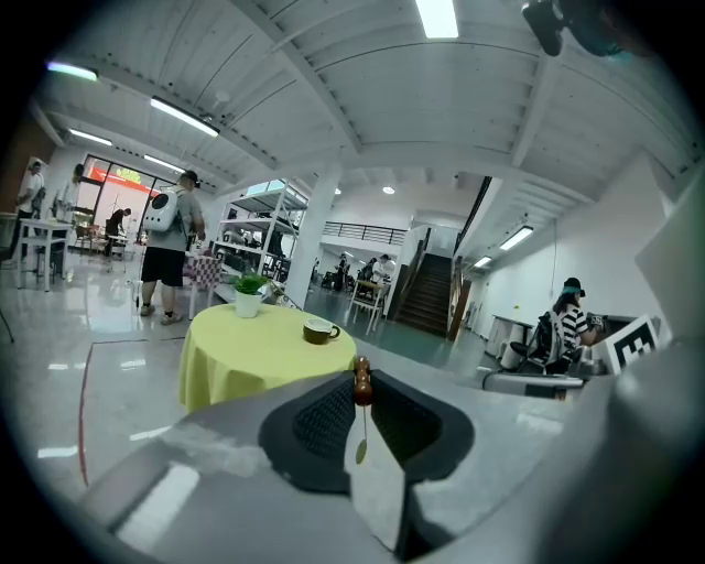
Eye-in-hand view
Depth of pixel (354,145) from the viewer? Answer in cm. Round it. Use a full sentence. The distance from the camera to pixel (354,145) is 181 centimeters.
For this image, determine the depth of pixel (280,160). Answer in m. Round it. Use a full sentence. The depth of pixel (280,160) is 2.65 meters.
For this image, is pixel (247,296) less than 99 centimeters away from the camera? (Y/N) Y
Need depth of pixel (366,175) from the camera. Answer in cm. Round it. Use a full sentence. In this image, the depth of pixel (366,175) is roughly 613 centimeters.
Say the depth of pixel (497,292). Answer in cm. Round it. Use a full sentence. In camera coordinates, pixel (497,292) has a depth of 348 centimeters.
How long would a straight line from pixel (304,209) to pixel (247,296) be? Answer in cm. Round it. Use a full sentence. A string stretched from pixel (304,209) to pixel (247,296) would measure 232 centimeters.
